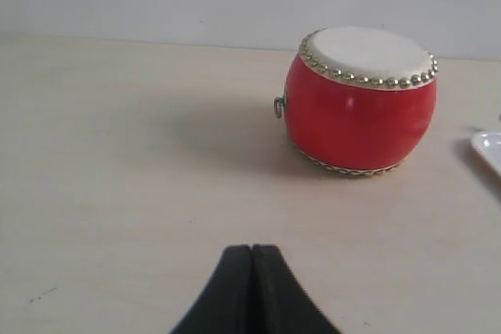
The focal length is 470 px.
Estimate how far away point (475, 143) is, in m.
0.491
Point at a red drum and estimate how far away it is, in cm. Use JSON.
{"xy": [357, 103], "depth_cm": 38.5}
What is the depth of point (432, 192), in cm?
42.9
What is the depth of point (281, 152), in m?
0.463
